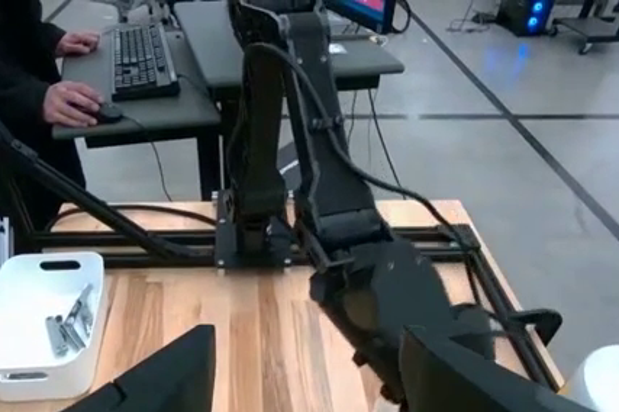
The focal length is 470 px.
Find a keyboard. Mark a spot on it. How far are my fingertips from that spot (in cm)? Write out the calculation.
Where the fingertips would meet: pixel (310, 344), depth ≈ 10.9 cm
Keyboard: pixel (142, 71), depth ≈ 113.3 cm
Ahead = object depth - fingertip depth = 113.3 - 10.9 = 102.4 cm
Right of the fingertips ≈ -30.5 cm
Down from the fingertips ≈ -48.3 cm
Straight-line distance = √(ahead² + right² + down²) = √(102.4² + (-30.5)² + (-48.3)²) = 117.3 cm
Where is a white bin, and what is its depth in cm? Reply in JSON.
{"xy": [52, 290], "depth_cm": 69.1}
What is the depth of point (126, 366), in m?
0.633
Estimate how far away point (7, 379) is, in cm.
55.1
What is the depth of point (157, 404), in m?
0.068
